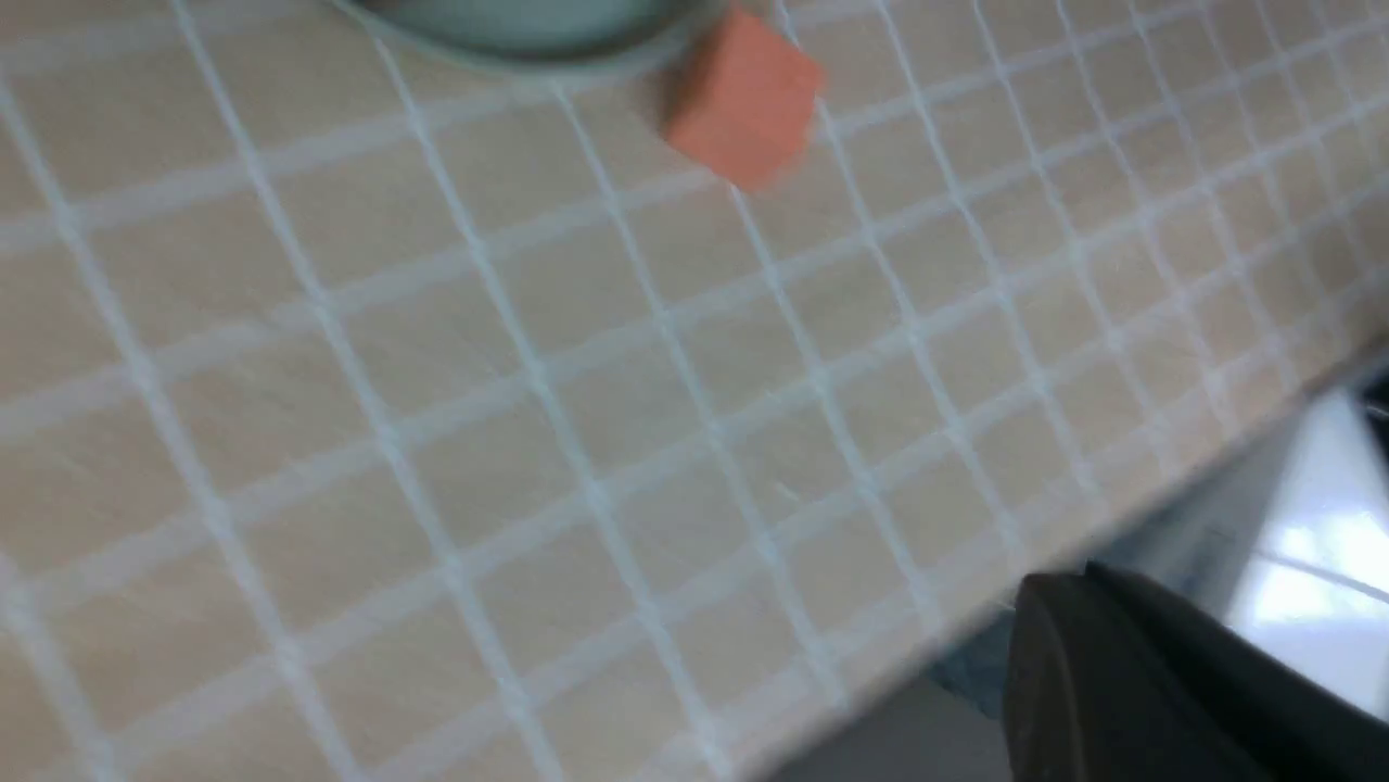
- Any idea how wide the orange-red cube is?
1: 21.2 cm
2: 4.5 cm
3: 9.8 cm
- 2
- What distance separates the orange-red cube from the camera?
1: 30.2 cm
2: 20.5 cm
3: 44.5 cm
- 1
